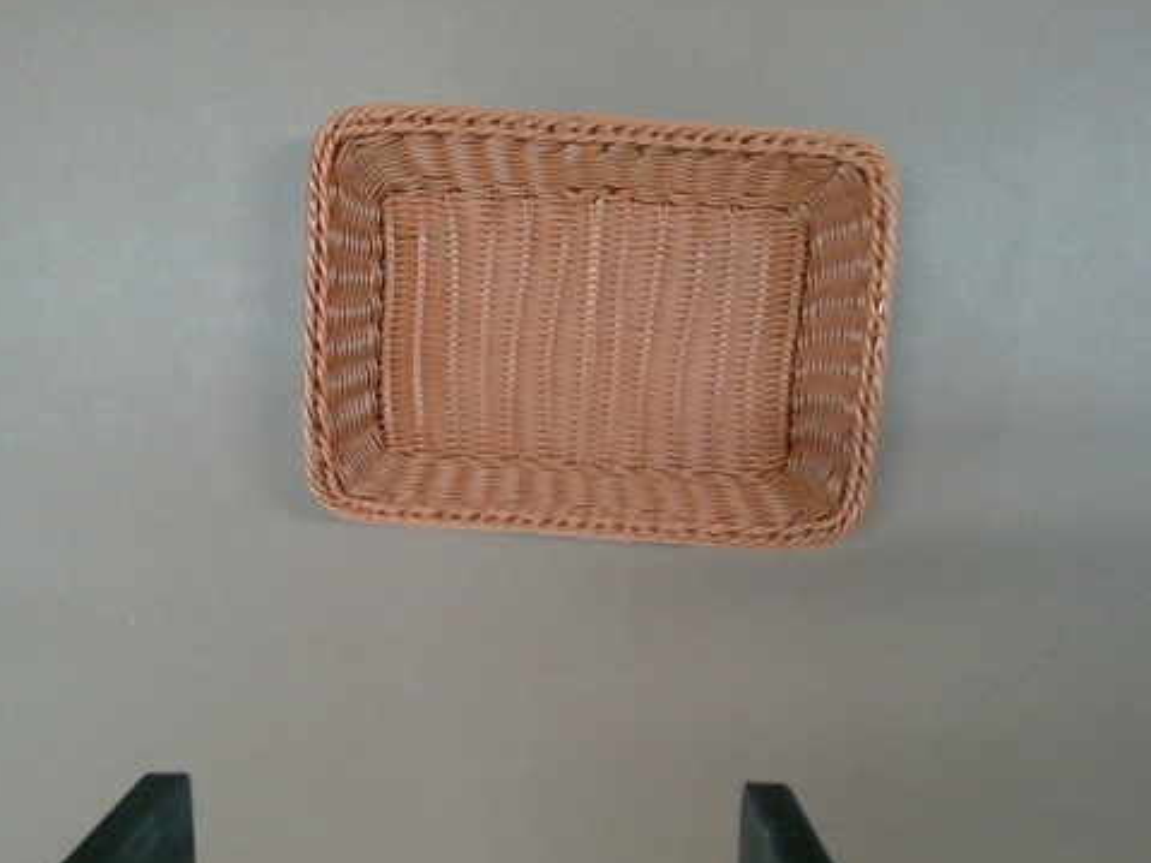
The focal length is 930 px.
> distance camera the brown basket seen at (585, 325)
0.609 meters
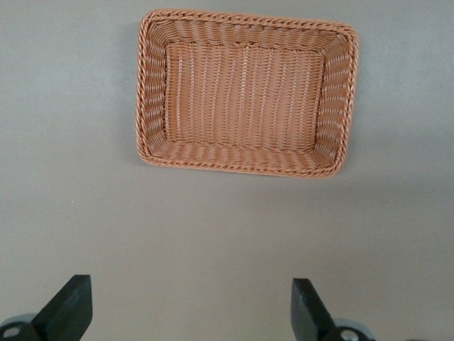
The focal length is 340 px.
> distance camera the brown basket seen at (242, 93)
0.597 meters
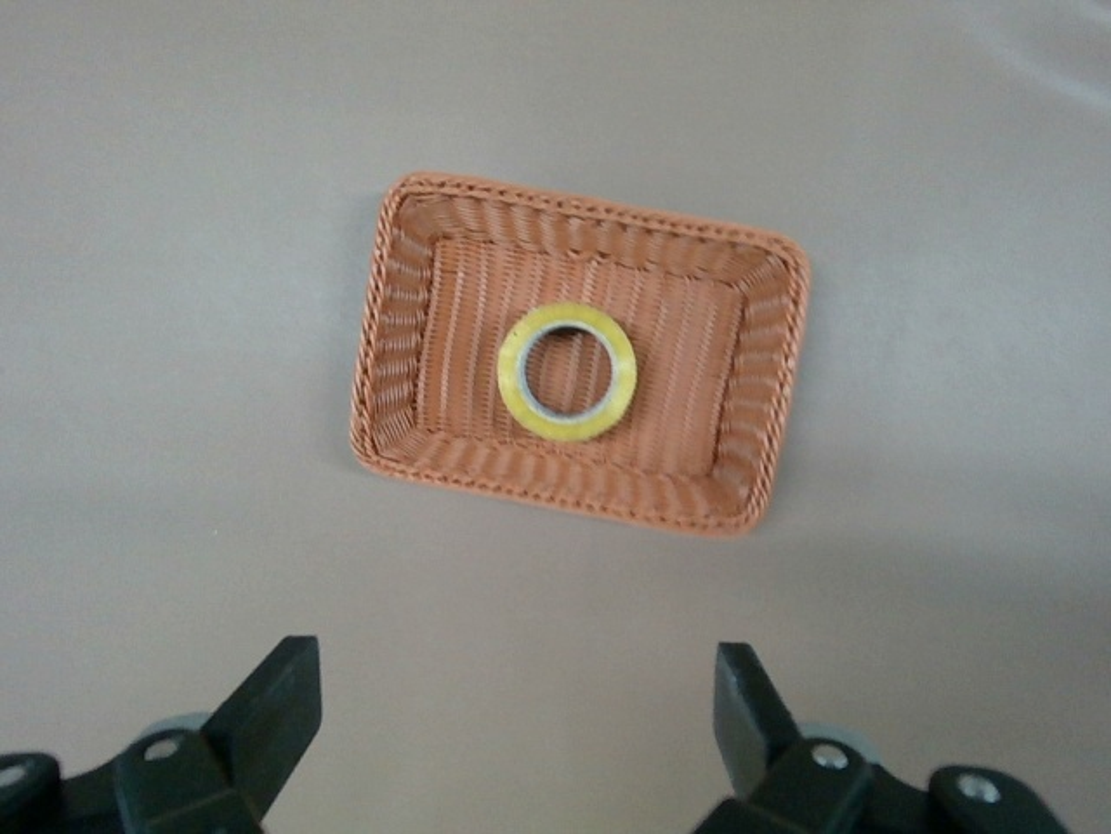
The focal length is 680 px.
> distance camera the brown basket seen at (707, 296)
0.584 meters
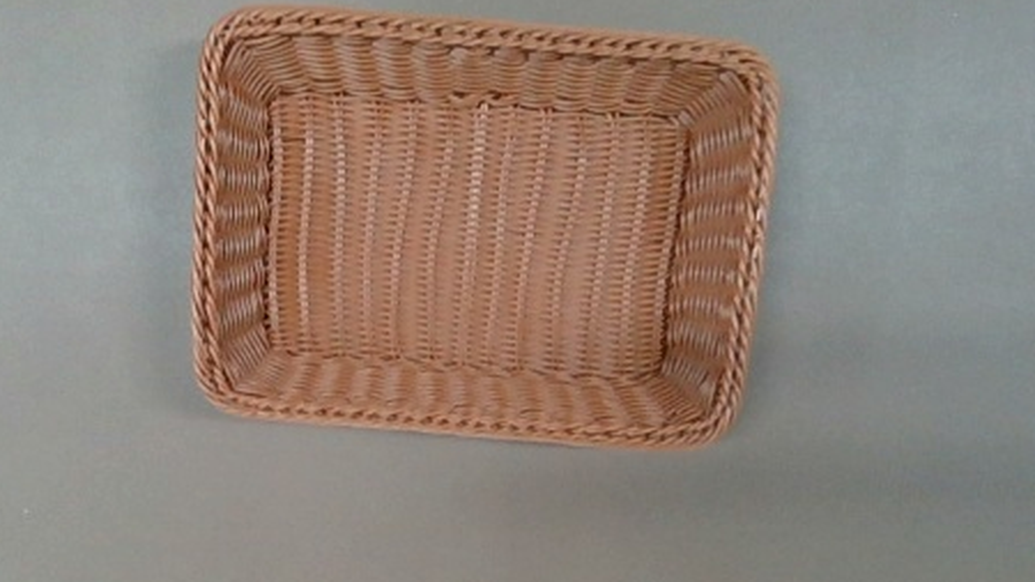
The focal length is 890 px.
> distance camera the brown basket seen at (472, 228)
0.596 meters
